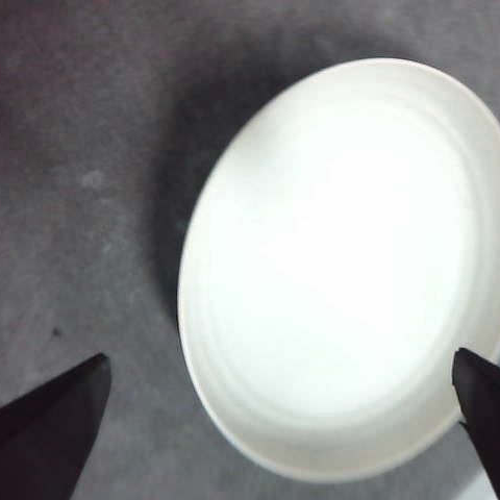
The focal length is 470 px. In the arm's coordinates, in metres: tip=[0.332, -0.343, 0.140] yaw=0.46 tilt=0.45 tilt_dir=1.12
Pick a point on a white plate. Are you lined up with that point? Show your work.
White plate: at (359, 251)
Where the gripper would land: (205, 296)
Gap right in the image ~ 0.084 m
Gap up in the image ~ 0.018 m
Image right, in the arm's axes = (cos(yaw), sin(yaw)) = (cos(0.46), sin(0.46)) = (0.896, 0.444)
Image up, in the arm's axes = (-sin(yaw), cos(yaw)) = (-0.444, 0.896)
Move = gap right * image right + gap up * image up = 0.084 * (0.896, 0.444) + 0.018 * (-0.444, 0.896) = (0.067, 0.053) m
Goal = tip + move = (0.332, -0.343) + (0.067, 0.053) = (0.399, -0.290) m
Length of the move = sqrt(0.067**2 + 0.053**2) = 0.085 m
Lined up (within 0.02 m)? 0.085 >= 0.02, so no
